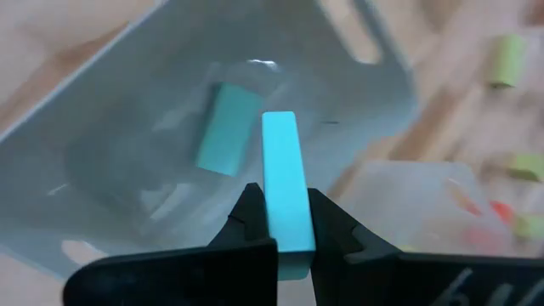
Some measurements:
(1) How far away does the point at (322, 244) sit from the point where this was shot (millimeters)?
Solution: Somewhere near 78 mm.
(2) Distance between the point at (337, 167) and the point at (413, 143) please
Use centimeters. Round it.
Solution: Somewhere around 16 cm.
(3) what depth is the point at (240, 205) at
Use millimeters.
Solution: Roughly 87 mm.
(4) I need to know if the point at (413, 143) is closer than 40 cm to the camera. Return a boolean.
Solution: True
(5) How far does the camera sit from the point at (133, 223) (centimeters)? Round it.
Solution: Close to 18 cm.
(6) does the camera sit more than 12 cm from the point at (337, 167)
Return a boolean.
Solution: True
